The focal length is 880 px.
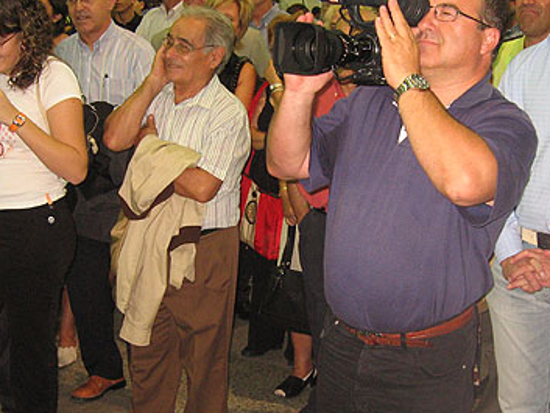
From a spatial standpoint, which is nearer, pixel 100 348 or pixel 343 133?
pixel 343 133

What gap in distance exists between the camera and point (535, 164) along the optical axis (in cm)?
302

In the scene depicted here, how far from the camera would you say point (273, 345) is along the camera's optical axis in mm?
5539

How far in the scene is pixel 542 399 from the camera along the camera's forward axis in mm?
3075

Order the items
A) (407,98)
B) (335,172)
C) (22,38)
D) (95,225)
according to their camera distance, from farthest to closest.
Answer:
(95,225)
(22,38)
(335,172)
(407,98)

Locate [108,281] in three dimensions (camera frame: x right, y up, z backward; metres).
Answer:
(-0.88, -0.40, -4.75)

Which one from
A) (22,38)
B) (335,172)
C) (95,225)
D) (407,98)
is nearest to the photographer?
(407,98)

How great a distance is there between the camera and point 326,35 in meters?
2.35

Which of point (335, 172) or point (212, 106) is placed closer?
point (335, 172)

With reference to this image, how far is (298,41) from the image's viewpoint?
7.77 ft

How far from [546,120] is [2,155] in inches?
81.1

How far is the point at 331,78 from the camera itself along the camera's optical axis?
8.46 feet

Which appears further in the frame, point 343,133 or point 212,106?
point 212,106

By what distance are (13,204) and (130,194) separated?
494mm

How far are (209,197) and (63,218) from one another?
590mm

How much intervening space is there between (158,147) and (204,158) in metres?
0.22

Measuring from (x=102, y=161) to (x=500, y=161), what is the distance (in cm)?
250

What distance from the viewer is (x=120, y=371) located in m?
4.85

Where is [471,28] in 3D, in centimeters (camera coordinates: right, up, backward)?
(54, 49, -241)

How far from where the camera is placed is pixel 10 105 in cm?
339

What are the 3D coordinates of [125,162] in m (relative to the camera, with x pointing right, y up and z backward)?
(-0.71, 0.21, -4.29)

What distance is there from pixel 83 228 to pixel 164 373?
1.01 meters

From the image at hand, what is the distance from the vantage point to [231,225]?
392cm
